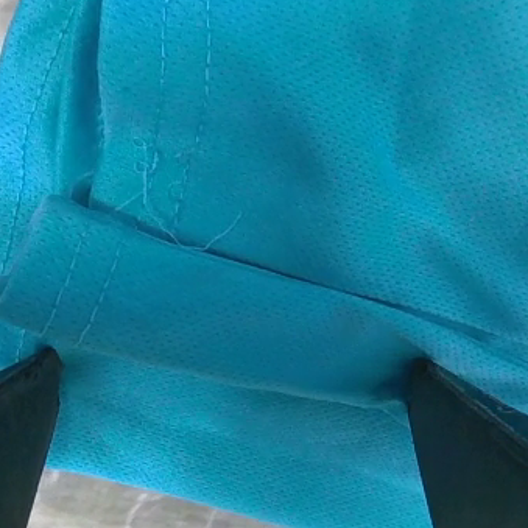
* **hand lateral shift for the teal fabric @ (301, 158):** right: 1.5 centimeters
